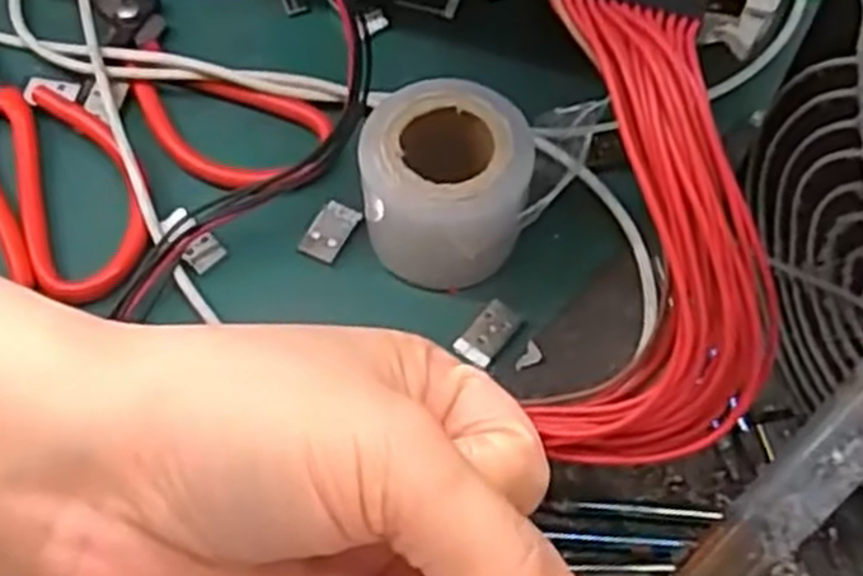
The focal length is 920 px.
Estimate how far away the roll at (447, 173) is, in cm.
26.9
